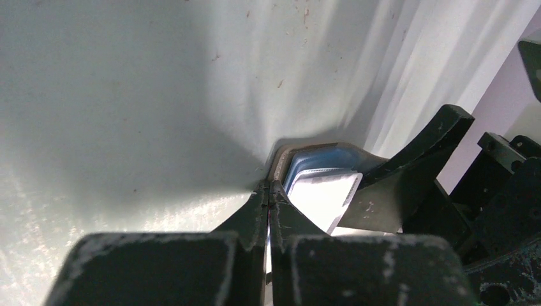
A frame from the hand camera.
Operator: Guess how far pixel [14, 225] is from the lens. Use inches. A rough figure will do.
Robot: ~3 in
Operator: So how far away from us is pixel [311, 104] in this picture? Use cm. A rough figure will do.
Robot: ~14 cm
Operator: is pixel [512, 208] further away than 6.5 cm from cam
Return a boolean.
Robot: True
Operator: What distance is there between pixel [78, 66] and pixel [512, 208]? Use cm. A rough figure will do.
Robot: ~18 cm
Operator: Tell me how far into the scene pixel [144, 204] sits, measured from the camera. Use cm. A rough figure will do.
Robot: ~10 cm
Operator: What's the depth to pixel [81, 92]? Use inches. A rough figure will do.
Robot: ~3 in
